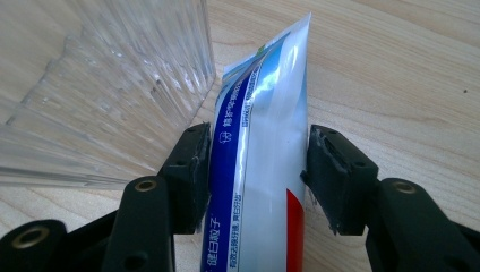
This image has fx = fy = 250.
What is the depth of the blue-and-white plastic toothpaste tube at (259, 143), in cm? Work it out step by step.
Actual size: about 3.4 cm
Edge pixels: (213, 141), (306, 145)
Size in the image = sqrt((306 - 213)^2 + (145 - 141)^2) = 93 px
Depth = focal length * actual size / size in the image = 250 * 3.4 / 93 = 9.1 cm
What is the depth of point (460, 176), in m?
0.122
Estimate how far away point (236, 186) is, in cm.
8.7
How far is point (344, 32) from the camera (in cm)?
14.9
